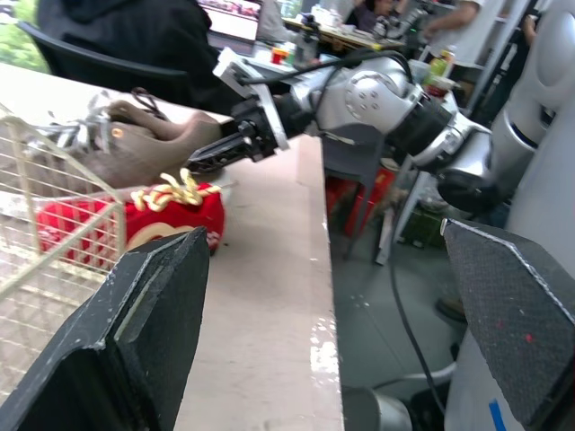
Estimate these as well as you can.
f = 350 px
<question>Give me the range from the camera to the spot at (269, 122).</question>
<answer>About 34.0 cm from the camera.</answer>
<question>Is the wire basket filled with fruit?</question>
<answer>No, there is no fruit to be seen in the wire basket.</answer>
<question>distance camera the point at (475, 168)</question>
<answer>The point at (475, 168) sits about 34.7 cm away.</answer>
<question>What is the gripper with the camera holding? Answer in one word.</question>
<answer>Nothing</answer>
<question>How far from the camera would you say the point at (230, 316) is?</question>
<answer>Looks like 29.9 cm.</answer>
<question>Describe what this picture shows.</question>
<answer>A white and black robot arm reaches over a table holding brown shoes, a red item with a yellow cord and a wire basket, with people in the busy room behind.</answer>
